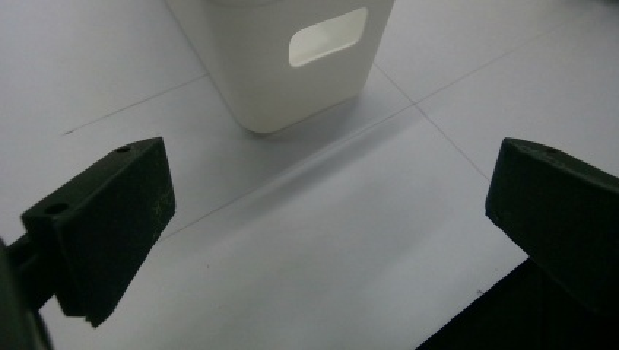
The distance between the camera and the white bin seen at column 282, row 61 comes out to 14.1 cm.
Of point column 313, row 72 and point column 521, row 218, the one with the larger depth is point column 313, row 72.
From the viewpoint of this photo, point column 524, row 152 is 7.7 cm away.
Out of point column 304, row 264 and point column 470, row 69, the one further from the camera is point column 470, row 69.
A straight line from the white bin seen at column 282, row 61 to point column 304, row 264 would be 9.8 cm long.
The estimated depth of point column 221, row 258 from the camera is 15.9 cm.
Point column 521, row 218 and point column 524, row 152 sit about 1.7 cm from each other.
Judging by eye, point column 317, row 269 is 15.8 cm from the camera.
